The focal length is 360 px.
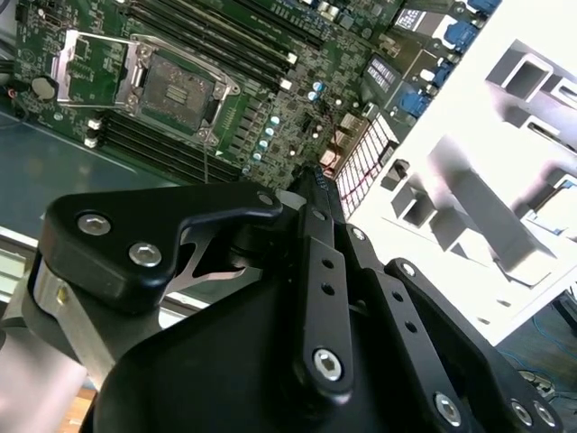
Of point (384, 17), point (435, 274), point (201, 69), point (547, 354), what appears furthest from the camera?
point (547, 354)

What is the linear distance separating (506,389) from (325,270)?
5.0 centimetres

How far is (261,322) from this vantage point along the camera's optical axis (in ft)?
0.253

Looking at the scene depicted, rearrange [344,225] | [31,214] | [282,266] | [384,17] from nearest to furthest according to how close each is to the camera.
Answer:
[282,266], [344,225], [31,214], [384,17]

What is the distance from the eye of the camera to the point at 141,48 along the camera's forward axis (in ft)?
1.004

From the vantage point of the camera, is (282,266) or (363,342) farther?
(282,266)

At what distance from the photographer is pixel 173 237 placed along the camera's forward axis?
84 mm

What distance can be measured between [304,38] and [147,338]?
0.963 feet

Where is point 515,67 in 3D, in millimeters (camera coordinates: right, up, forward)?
(186, 119, 287)

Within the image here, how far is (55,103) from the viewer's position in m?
0.341

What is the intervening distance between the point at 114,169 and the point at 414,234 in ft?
1.116

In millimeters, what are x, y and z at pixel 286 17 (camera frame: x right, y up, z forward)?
(-1, 162, 294)

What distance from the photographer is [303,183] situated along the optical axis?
15.6 cm

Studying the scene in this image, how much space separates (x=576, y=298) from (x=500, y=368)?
4.636ft

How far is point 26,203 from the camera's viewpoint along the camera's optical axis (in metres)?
0.263

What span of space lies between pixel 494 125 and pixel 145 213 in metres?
0.367

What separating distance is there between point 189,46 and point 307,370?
31.3 centimetres

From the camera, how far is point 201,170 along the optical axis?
368mm

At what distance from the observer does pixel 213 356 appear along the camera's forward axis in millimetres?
65

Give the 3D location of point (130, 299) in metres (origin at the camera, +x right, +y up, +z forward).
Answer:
(-0.031, -0.017, 0.071)

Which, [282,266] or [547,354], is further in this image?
[547,354]

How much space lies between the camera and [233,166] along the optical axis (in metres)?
0.367

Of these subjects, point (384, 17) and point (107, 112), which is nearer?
point (384, 17)
